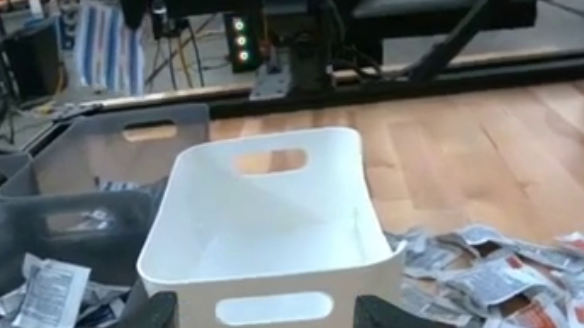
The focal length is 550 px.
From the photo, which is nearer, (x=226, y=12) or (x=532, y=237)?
(x=532, y=237)

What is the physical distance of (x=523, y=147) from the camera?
1.877 feet

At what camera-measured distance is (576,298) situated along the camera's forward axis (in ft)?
1.125

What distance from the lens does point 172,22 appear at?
3.893 ft

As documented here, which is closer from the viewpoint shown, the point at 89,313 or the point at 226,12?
the point at 89,313

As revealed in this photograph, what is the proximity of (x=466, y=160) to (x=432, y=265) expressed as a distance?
8.00 inches

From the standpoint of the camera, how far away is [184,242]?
14.67 inches

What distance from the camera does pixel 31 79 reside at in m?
3.610

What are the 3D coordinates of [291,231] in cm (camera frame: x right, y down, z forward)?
(-0.2, 5.6, 44.9)

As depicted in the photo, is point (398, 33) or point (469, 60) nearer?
point (469, 60)

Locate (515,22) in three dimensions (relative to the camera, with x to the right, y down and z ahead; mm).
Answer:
(325, -205, 885)

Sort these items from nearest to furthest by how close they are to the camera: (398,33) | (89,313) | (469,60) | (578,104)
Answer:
1. (89,313)
2. (578,104)
3. (469,60)
4. (398,33)

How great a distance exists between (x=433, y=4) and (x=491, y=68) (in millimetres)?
339

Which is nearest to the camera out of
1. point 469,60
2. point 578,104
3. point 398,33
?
point 578,104

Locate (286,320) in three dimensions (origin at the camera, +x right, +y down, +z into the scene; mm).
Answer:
(-3, 78, 271)

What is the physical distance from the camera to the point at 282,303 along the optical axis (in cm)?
28.4

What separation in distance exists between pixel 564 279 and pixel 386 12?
789 millimetres

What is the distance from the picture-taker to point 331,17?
0.747m

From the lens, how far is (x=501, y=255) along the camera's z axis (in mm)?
385

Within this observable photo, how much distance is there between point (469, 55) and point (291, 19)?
0.860 ft

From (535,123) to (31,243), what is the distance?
1.694 ft

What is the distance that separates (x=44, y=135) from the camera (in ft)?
2.332

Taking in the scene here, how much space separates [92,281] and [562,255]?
327mm
